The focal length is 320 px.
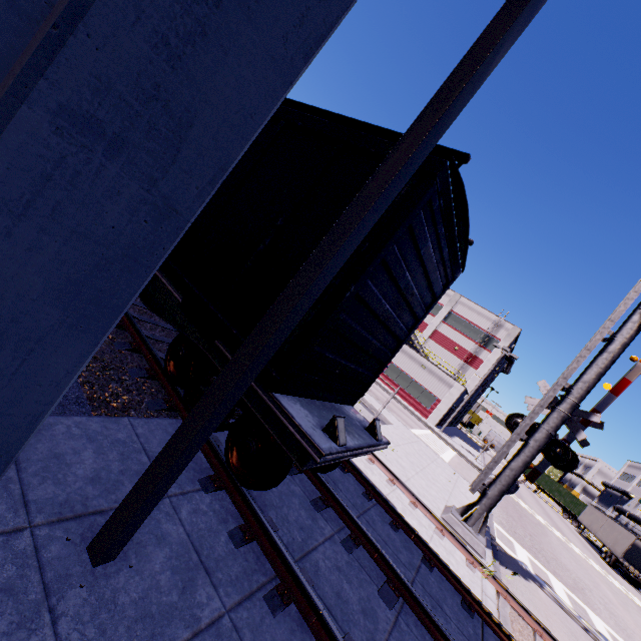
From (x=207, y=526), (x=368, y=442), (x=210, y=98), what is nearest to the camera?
(x=210, y=98)

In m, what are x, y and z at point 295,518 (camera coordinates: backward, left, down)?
(-4.68, 0.36, 2.89)

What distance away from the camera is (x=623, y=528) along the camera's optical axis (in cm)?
3253

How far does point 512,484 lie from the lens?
8953 millimetres

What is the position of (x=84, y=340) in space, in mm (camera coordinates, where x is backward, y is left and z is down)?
(-2078, 1529, 127)

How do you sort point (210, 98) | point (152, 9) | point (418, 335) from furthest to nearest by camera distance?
point (418, 335), point (210, 98), point (152, 9)

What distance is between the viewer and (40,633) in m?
2.00

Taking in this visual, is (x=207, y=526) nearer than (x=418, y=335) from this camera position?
Yes

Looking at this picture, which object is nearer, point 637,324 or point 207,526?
point 207,526

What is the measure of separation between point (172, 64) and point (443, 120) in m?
1.80

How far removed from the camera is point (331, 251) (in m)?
2.37

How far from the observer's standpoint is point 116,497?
122 inches

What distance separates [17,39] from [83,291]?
3.85 ft

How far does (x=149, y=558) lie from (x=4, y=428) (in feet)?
5.55

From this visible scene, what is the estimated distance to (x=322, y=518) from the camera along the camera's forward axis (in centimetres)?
512

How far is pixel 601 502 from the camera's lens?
58.4 meters

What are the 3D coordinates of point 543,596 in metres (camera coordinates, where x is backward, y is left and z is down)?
(-10.05, -6.99, 8.65)

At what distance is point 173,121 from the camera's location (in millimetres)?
1744

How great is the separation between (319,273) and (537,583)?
47.4 ft

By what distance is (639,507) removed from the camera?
4697cm

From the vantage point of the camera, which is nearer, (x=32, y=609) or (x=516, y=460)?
(x=32, y=609)

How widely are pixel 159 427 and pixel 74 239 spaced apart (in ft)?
11.1

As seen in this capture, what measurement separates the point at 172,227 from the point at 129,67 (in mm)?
814
